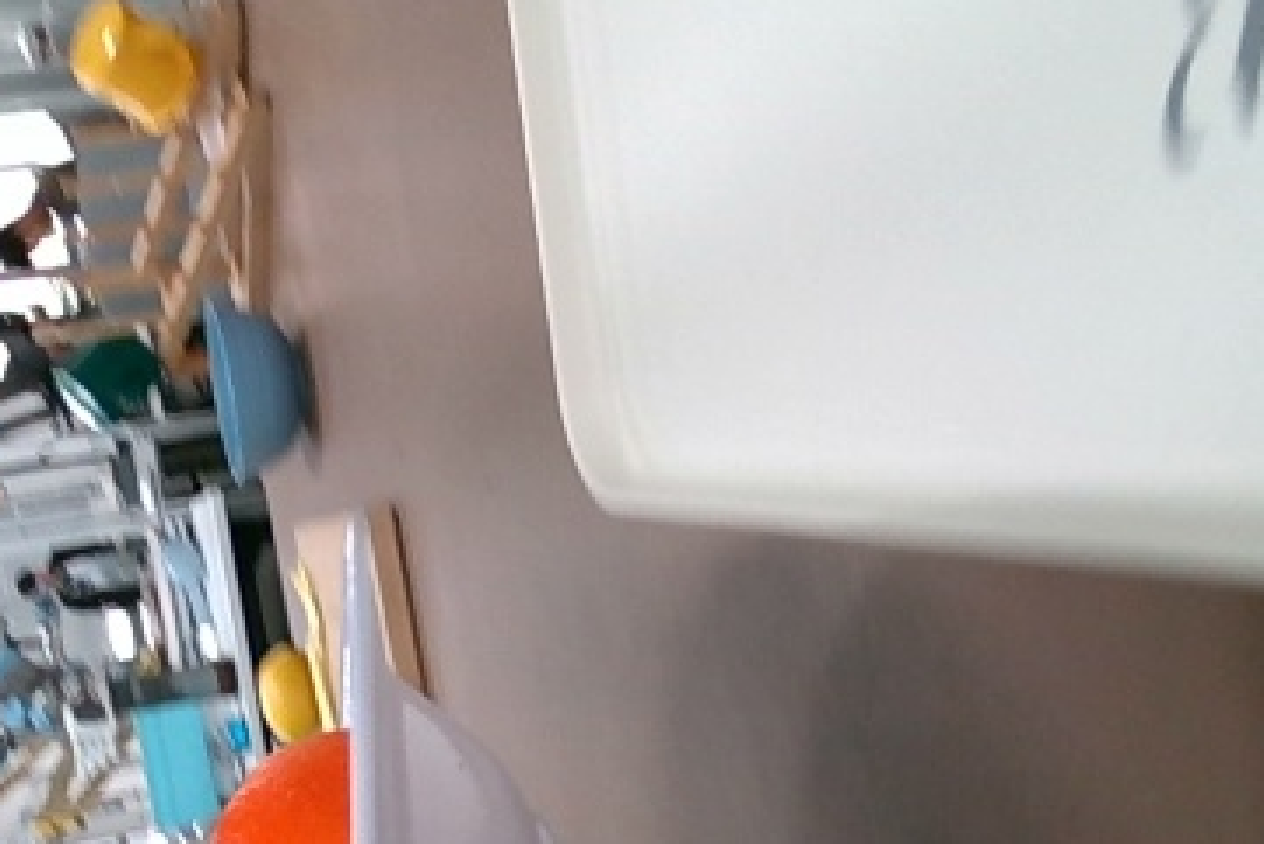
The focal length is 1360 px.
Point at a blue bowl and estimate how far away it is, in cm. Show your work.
Position in the image: (257, 372)
Edges: (249, 315), (269, 464)
Size in pixels = sqrt((269 - 249)**2 + (464 - 315)**2) = 150 px
Physical size ~ 10.9 cm
Depth = focal length * physical size / size in pixels = 1360 * 10.9 / 150 = 98.8 cm
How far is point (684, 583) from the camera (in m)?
0.381
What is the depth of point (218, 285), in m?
1.202
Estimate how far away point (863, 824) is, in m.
0.304
